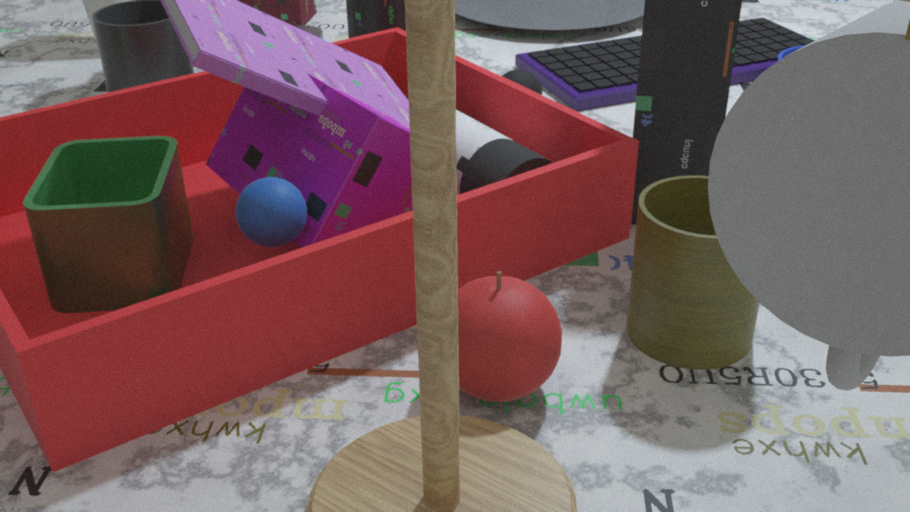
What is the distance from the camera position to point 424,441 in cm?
43.1

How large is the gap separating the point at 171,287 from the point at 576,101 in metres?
0.421

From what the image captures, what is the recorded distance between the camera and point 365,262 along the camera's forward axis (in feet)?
1.824

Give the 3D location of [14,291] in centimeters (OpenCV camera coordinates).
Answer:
(-28.5, 2.3, 63.3)

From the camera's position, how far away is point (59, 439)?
48.8 cm

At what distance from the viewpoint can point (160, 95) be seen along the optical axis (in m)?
0.753

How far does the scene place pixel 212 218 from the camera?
715mm

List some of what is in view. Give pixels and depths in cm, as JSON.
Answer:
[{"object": "mug", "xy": [138, 45], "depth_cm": 86.2}, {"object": "bin", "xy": [110, 235], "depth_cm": 58.6}]

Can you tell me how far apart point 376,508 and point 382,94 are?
35.1 centimetres

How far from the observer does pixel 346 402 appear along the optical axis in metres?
0.539

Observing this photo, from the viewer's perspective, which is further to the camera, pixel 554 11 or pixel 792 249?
pixel 554 11

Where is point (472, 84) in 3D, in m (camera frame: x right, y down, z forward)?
(0.014, -0.136, 0.780)

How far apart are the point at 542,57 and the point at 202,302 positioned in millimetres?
551

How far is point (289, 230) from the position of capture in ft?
1.916

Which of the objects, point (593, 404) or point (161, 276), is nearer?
point (593, 404)

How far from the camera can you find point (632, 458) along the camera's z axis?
19.61 inches

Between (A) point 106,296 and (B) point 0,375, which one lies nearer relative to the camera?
(B) point 0,375

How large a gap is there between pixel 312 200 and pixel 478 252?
0.108m
